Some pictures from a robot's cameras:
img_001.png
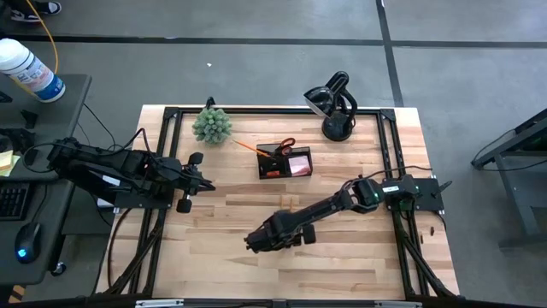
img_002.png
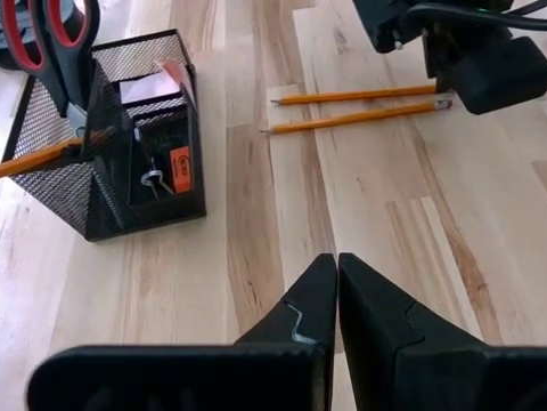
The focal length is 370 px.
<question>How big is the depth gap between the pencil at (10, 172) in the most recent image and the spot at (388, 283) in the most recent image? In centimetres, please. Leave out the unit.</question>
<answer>14.3</answer>
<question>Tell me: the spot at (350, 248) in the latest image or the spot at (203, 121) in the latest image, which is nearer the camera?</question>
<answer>spot at (350, 248) in the latest image</answer>
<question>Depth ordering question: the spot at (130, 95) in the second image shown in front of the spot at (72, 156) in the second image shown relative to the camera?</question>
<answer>No.</answer>
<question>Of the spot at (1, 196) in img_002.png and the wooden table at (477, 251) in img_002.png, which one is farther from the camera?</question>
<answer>spot at (1, 196) in img_002.png</answer>
